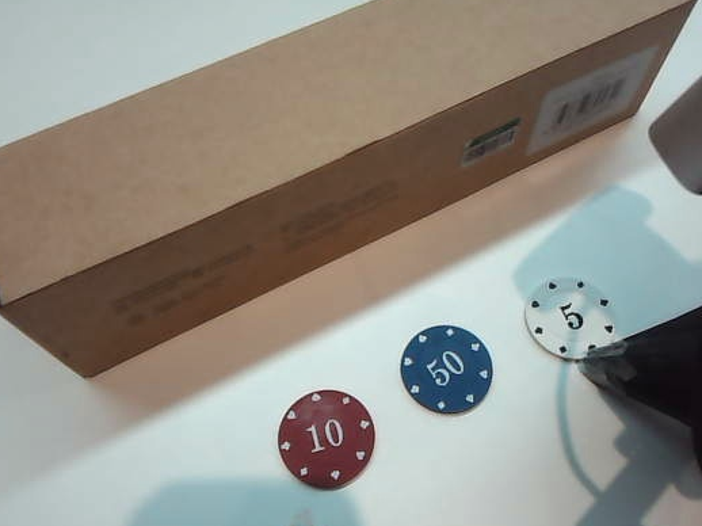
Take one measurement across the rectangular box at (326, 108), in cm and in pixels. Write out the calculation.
Physical size ~ 9.1 cm
Edge pixels: (296, 31), (378, 238)
Size in pixels = sqrt((378 - 296)**2 + (238 - 31)**2) = 223 px
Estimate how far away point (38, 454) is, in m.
0.24
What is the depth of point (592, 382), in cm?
25.7
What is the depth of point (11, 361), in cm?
26.0
